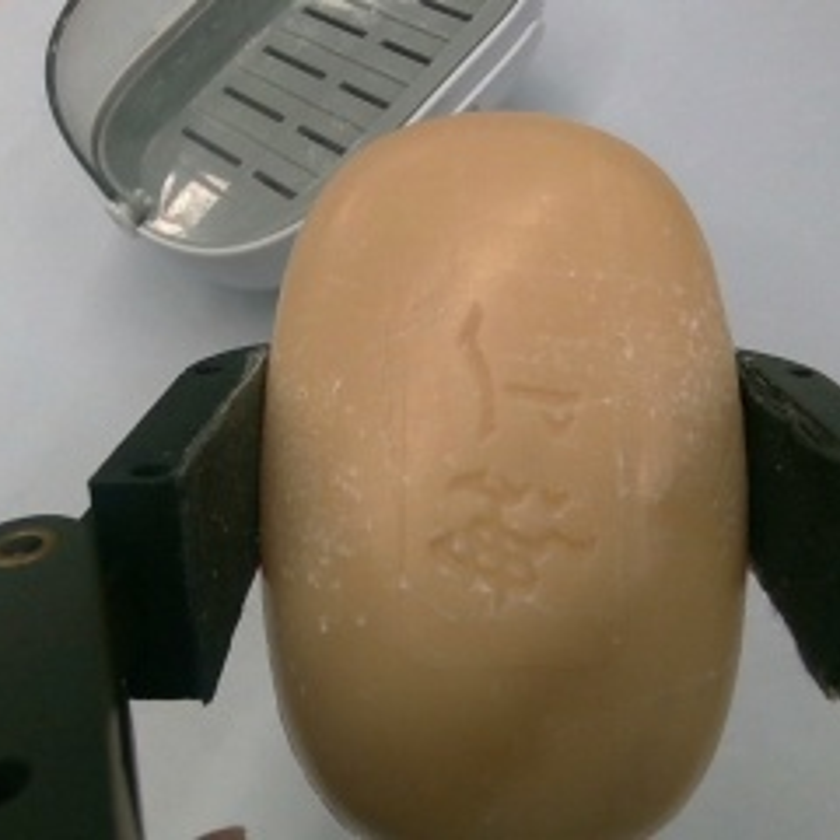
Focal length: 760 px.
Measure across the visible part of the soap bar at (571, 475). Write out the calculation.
Actual size ≈ 5.6 cm
Endpoints: (264, 475), (743, 475)
Size in pixels = 743 − 264 = 479 px
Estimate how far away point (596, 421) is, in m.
0.080
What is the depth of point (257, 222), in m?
0.176
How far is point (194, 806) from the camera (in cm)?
18.6
